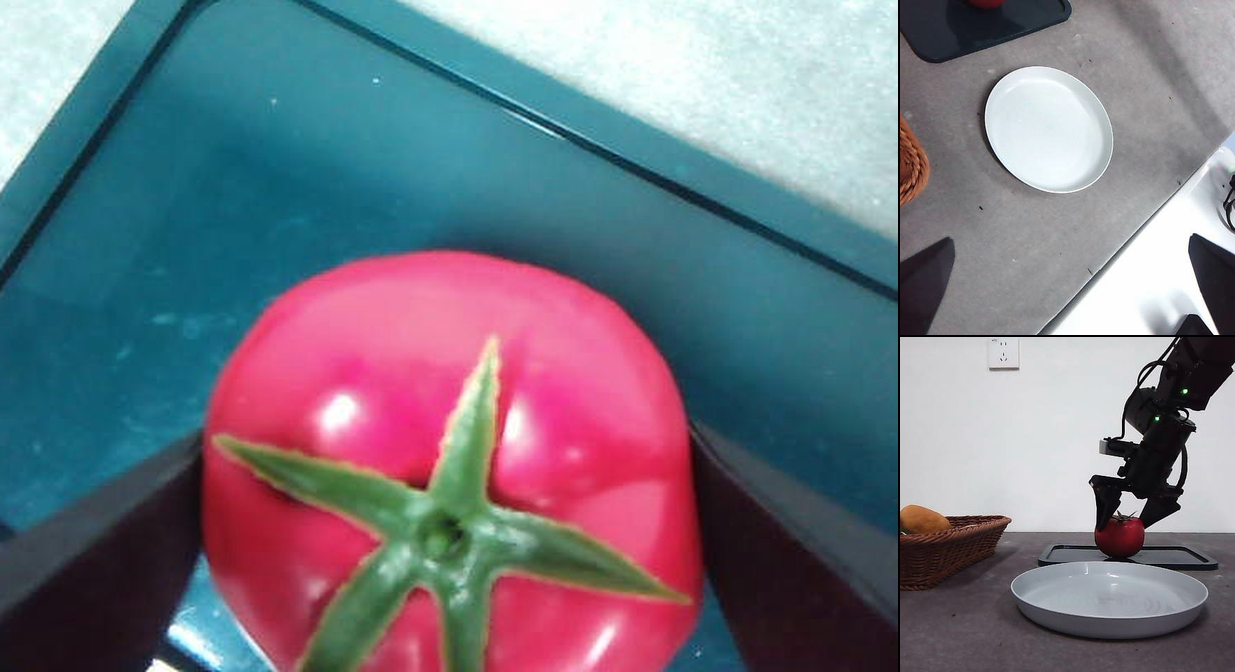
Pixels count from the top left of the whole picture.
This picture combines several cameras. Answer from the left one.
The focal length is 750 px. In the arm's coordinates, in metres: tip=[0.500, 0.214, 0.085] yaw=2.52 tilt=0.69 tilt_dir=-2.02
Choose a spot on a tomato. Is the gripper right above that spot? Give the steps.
Tomato: at (445, 456)
Going straight down, the gripper lands at: (455, 450)
Offset right in the picture ≈ 0.003 m
Offset up in the picture ≈ -0.003 m
Picture right, in the arm's axes = (cos(yaw), sin(yaw)) = (cos(2.52), sin(2.52)) = (-0.813, 0.582)
Picture up, in the arm's axes = (-sin(yaw), cos(yaw)) = (-0.582, -0.813)
Move = offset right × picture right + offset up × picture up = 0.003 × (-0.813, 0.582) + (-0.003) × (-0.582, -0.813) = (-0.001, 0.004) m
New position = tip + move = (0.500, 0.214) + (-0.001, 0.004) = (0.499, 0.218) m
Length of the move = √((-0.001)² + 0.004²) = 0.004 m
Lined up (within 0.02 m)? 0.004 < 0.02, so yes
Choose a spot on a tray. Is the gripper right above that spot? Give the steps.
Tray: at (155, 207)
Going straight down, the gripper lands at: (455, 450)
Offset right in the picture ≈ -0.075 m
Offset up in the picture ≈ 0.058 m
Picture right, in the arm's axes = (cos(yaw), sin(yaw)) = (cos(2.52), sin(2.52)) = (-0.813, 0.582)
Picture up, in the arm's axes = (-sin(yaw), cos(yaw)) = (-0.582, -0.813)
Move = offset right × picture right + offset up × picture up = -0.075 × (-0.813, 0.582) + 0.058 × (-0.582, -0.813) = (0.027, -0.091) m
New position = tip + move = (0.500, 0.214) + (0.027, -0.091) = (0.527, 0.123) m
Length of the move = √(0.027² + (-0.091)²) = 0.095 m
Lined up (within 0.02 m)? 0.095 ≥ 0.02, so no
